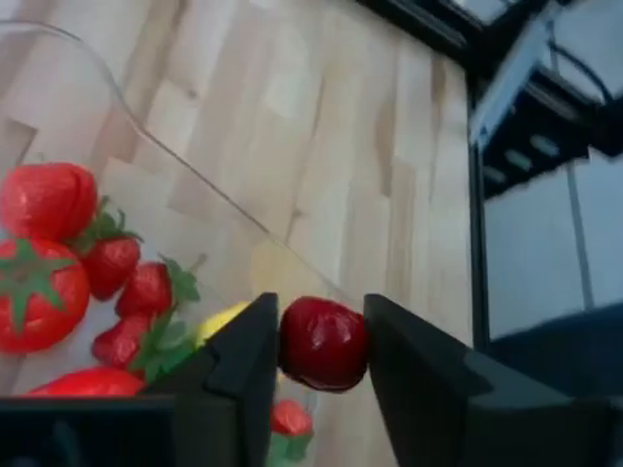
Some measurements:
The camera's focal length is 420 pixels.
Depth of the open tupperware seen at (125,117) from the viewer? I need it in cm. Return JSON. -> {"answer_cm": 27.8}
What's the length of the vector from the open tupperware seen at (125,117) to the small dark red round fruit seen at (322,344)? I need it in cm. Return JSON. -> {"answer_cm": 24.9}
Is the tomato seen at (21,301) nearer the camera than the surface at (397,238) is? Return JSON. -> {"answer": true}
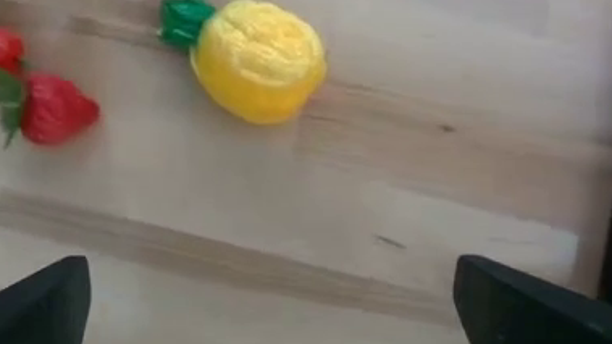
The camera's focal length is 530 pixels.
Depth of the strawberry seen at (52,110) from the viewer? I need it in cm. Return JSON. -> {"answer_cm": 21.2}
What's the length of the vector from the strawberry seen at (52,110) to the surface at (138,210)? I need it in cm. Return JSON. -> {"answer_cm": 5.8}
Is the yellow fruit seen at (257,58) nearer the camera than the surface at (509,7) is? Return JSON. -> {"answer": true}
